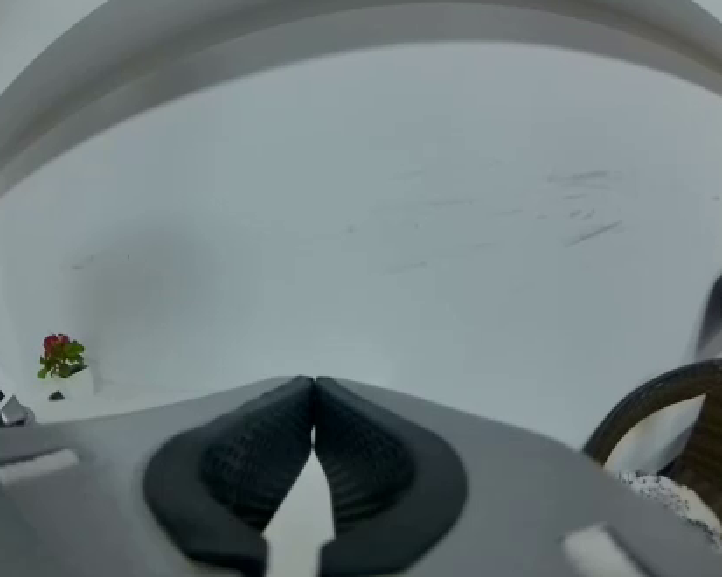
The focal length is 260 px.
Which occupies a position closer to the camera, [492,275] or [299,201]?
[299,201]

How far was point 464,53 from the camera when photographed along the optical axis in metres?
0.354

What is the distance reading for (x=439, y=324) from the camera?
442 millimetres

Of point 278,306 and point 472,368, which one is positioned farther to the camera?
point 472,368

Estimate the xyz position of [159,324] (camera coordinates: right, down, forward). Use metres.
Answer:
(-0.385, 0.083, 0.427)

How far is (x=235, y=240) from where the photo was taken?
0.402 metres

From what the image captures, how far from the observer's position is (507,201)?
408 millimetres

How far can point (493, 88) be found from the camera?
36.9 centimetres

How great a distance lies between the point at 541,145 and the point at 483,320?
1.058 ft

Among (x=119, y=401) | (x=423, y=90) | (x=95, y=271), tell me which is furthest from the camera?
(x=119, y=401)

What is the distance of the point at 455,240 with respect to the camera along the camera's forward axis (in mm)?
417

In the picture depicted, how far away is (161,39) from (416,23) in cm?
51.5

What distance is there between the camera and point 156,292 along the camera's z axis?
1.360ft

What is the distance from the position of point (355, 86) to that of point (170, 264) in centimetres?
46.0

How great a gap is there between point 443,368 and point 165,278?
1.731 ft

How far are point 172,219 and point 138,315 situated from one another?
0.216 m

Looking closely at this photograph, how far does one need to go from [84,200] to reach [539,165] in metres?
0.926

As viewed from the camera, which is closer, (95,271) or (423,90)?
(423,90)

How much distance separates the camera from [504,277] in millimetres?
432

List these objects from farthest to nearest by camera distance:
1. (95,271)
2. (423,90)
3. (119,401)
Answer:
(119,401), (95,271), (423,90)

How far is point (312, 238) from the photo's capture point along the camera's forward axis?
407 mm

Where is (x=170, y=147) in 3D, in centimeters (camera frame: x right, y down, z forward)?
(-34.9, -25.5, 36.4)

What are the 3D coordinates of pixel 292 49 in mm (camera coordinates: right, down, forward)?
(-106, -419, 341)
